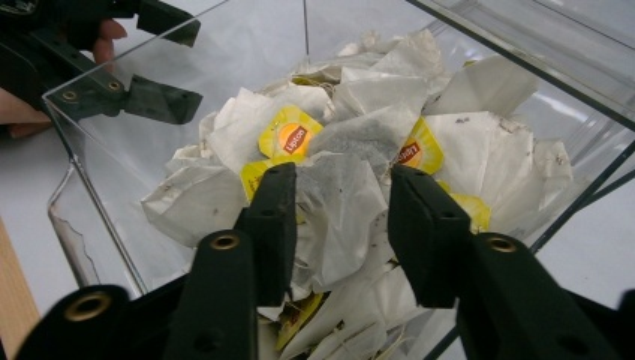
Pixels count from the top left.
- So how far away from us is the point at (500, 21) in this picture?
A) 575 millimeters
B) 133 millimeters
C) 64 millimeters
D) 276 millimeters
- D
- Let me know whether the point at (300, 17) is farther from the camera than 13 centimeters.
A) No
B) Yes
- B
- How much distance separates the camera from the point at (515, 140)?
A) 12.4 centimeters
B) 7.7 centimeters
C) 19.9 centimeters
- A
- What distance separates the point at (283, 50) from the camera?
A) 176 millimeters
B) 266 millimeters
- B
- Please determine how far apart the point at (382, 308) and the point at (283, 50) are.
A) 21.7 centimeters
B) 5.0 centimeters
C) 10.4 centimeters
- A
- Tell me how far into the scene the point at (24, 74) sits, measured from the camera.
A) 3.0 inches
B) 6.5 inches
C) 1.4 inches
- B
